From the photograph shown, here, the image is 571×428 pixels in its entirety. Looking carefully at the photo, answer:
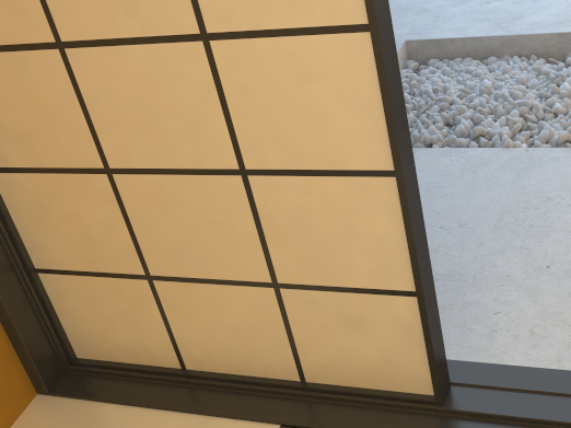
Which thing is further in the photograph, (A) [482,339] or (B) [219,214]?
(A) [482,339]

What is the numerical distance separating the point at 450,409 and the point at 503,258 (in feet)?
2.44

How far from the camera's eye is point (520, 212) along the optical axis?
107 inches

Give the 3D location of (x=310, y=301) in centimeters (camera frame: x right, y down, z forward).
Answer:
(5, 17, 191)

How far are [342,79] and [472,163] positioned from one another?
4.83 ft

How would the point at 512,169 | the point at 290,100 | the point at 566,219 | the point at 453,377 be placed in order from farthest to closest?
1. the point at 512,169
2. the point at 566,219
3. the point at 453,377
4. the point at 290,100

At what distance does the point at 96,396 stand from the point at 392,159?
0.97 meters

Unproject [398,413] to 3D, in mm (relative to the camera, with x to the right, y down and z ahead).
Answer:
(232, 406, 1939)

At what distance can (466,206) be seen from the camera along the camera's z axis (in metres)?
2.80

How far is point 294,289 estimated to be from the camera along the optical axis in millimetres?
1912

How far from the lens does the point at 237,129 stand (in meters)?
1.75

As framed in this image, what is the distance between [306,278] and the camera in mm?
1883

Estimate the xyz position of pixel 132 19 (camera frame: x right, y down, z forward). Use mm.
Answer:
(-259, -327, 1702)

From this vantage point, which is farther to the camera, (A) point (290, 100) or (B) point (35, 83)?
(B) point (35, 83)

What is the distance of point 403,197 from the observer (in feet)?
5.47

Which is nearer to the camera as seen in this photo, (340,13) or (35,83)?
(340,13)

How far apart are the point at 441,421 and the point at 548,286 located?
661mm

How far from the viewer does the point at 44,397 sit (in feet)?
7.42

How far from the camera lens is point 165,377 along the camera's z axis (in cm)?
219

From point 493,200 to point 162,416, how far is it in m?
1.21

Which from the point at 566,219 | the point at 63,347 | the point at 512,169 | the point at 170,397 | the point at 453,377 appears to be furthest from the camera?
the point at 512,169

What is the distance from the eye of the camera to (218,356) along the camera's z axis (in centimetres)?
212

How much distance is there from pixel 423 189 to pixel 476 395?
1.10m
